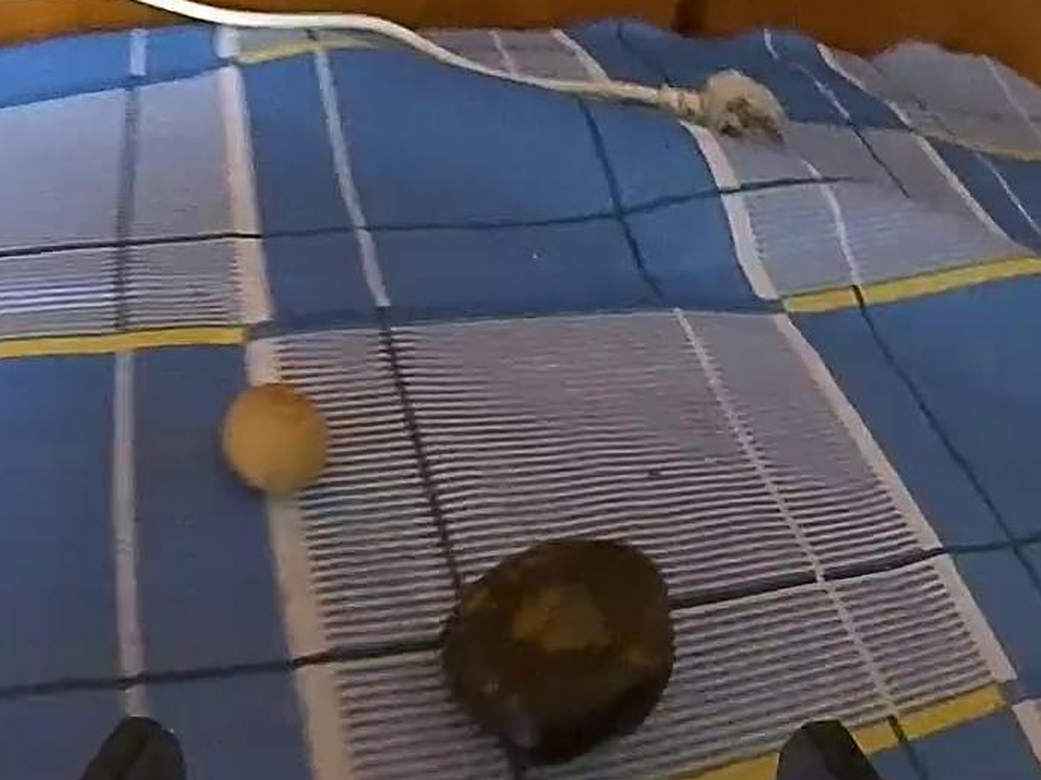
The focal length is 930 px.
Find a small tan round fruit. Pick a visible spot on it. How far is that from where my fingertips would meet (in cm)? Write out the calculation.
Where the fingertips would meet: at (475, 715), depth ≈ 13.1 cm
Small tan round fruit: at (273, 436), depth ≈ 21.5 cm
Ahead = object depth - fingertip depth = 21.5 - 13.1 = 8.4 cm
Right of the fingertips ≈ -4.8 cm
Down from the fingertips ≈ -4.4 cm
Total distance = √(ahead² + right² + down²) = √(8.4² + (-4.8)² + (-4.4)²) = 10.6 cm
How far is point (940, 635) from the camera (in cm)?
22.1
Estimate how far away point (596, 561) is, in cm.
18.9
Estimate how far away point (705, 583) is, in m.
0.22
